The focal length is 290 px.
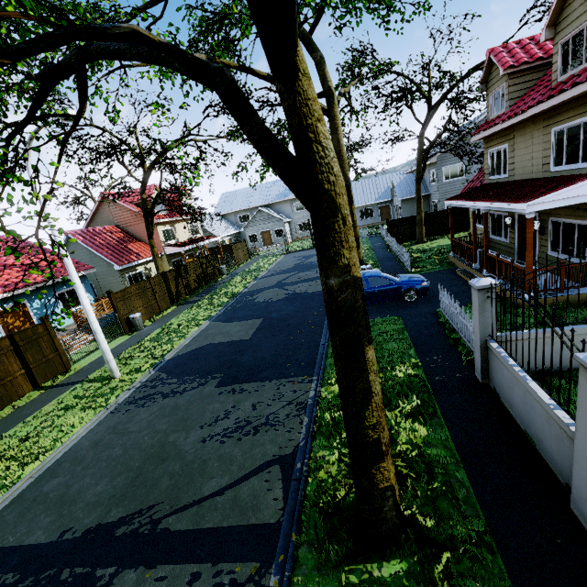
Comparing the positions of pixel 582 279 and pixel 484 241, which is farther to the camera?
pixel 484 241

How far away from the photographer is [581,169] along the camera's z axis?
9016 mm

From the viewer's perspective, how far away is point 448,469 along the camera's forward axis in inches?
201

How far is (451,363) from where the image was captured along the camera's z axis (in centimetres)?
793

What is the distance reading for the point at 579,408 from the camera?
12.1 feet

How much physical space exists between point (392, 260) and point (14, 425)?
814 inches

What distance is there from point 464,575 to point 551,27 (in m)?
14.5

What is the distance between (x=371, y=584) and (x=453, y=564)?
110 cm

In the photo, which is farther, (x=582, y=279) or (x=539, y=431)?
(x=582, y=279)

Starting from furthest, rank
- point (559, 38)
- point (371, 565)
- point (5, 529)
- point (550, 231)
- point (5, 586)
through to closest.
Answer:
point (550, 231), point (559, 38), point (5, 529), point (5, 586), point (371, 565)

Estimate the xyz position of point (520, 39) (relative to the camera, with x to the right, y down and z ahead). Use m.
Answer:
(9.57, -10.69, 12.37)

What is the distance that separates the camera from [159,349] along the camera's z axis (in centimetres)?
1349

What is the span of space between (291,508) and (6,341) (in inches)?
497

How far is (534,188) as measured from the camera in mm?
9789

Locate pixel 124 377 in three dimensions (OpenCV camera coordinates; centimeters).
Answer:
(-669, 332, 1160)

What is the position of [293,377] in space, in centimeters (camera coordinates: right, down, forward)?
(1, 261, 913)

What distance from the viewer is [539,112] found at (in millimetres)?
10031

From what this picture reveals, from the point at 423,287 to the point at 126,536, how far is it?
11.9 metres

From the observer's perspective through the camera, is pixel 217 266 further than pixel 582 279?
Yes

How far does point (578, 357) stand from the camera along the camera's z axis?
138 inches

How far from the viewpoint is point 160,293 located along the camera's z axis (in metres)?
20.0

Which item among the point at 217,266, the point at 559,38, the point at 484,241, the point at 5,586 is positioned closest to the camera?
the point at 5,586

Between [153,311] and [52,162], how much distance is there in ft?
51.1
